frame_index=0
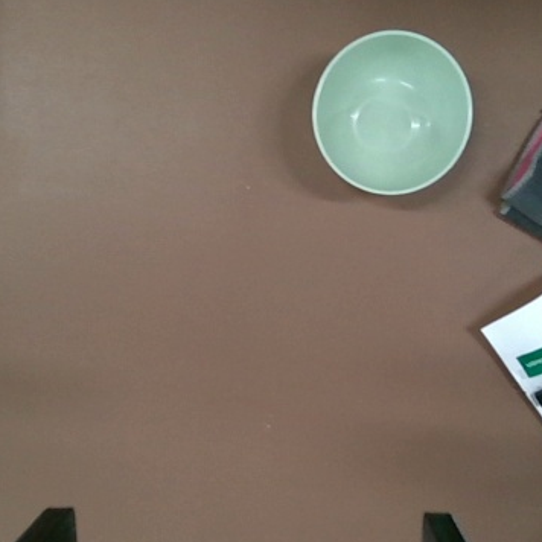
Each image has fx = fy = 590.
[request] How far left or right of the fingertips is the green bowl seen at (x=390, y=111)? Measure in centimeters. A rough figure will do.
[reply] Right by 9 cm
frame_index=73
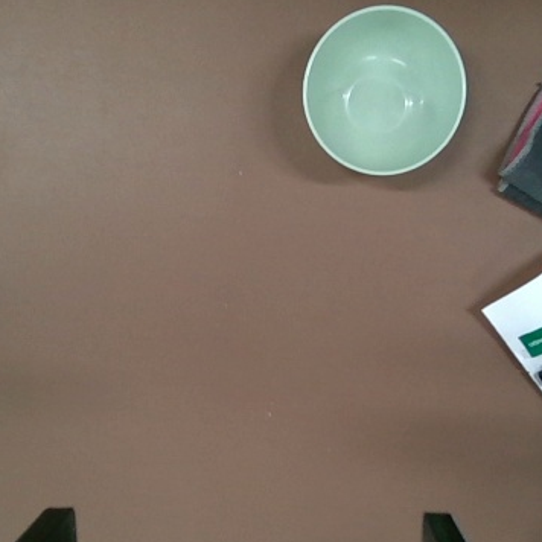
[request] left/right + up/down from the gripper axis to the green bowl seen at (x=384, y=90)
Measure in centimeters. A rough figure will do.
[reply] Right by 9 cm / up by 20 cm
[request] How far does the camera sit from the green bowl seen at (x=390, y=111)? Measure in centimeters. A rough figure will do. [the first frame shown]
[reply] About 49 cm
